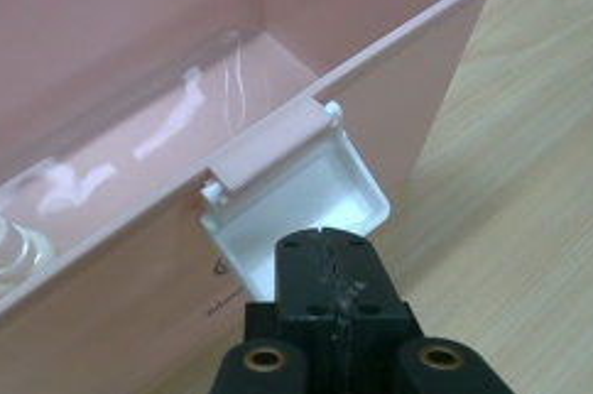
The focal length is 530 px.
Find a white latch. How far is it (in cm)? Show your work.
Position in the image: (314, 192)
Endpoints: (218, 248), (360, 157)
Size in the image = sqrt((360 - 218)^2 + (248 - 157)^2) = 169 px
Actual size: about 4.6 cm
Distance = focal length * actual size / size in the image = 530 * 4.6 / 169 = 14.4 cm
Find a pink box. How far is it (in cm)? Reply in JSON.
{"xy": [55, 84], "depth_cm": 26.7}
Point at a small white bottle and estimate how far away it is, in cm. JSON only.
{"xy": [11, 253], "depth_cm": 18.0}
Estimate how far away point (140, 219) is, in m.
0.12
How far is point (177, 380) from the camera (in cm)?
22.9
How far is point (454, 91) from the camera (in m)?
0.29
